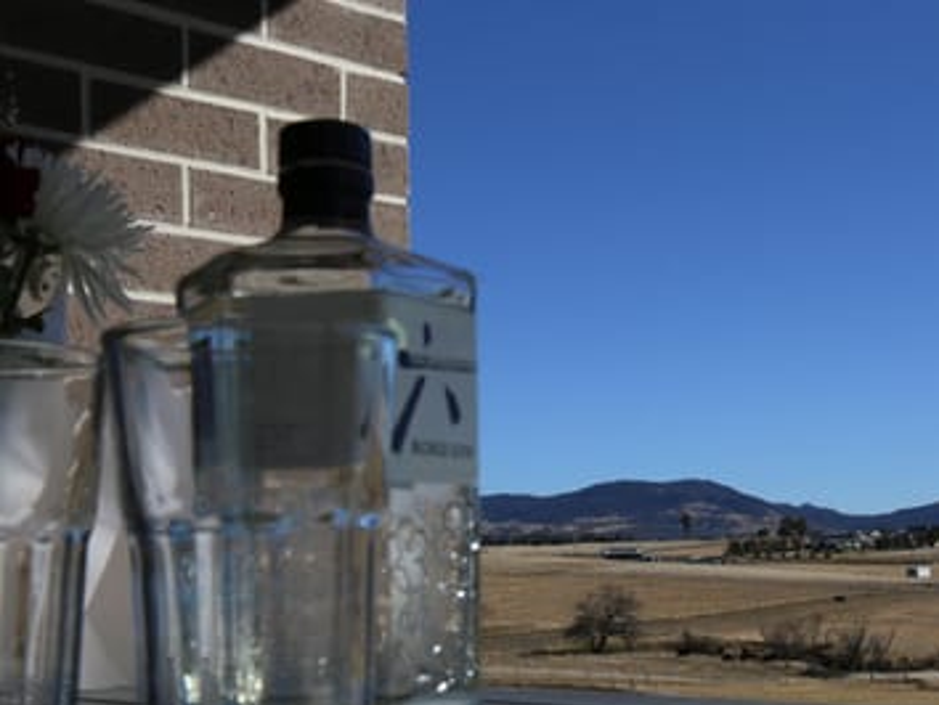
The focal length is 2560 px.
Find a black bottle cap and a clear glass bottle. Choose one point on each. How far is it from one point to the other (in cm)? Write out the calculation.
Black bottle cap: at (324, 173), depth ≈ 90.4 cm
Clear glass bottle: at (423, 412), depth ≈ 89.3 cm
Gap in the image plane ≈ 9.2 cm
Depth gap = 90.4 - 89.3 = 1.1 cm
Distance = √(gap in the image plane² + depth gap²) = √(9.2² + 1.1²) = 9.3 cm
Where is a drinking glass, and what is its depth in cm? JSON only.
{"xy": [253, 549], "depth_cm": 80.2}
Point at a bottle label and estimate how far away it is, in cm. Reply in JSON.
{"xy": [433, 396], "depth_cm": 90.2}
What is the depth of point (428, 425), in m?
0.90
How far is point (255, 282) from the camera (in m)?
0.92
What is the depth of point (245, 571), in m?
0.80
